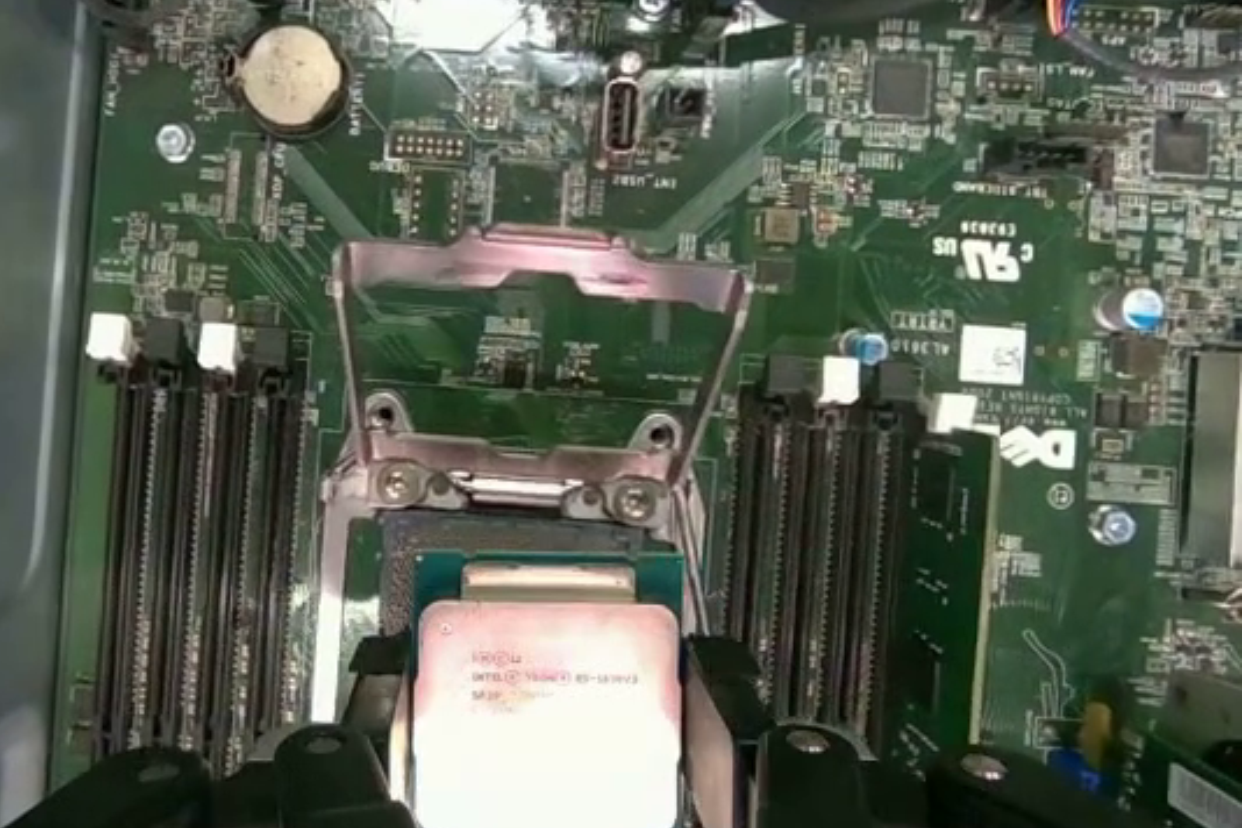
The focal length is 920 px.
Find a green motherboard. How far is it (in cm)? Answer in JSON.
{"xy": [954, 550], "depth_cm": 16.2}
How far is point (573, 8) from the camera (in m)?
0.189
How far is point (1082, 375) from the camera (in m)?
0.187
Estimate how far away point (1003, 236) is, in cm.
18.7
